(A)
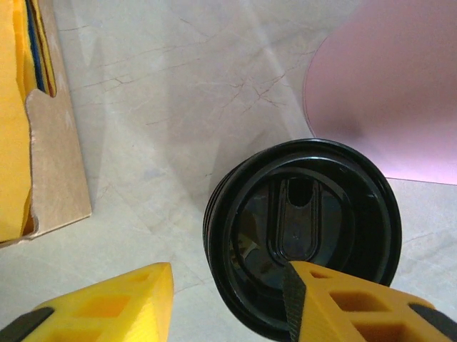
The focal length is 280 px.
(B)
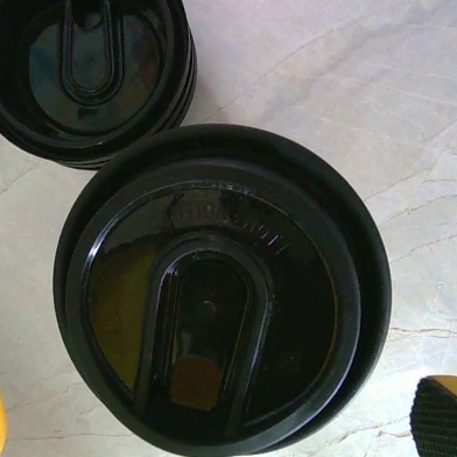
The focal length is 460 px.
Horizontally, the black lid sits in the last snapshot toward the left.
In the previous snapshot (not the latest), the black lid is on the right.
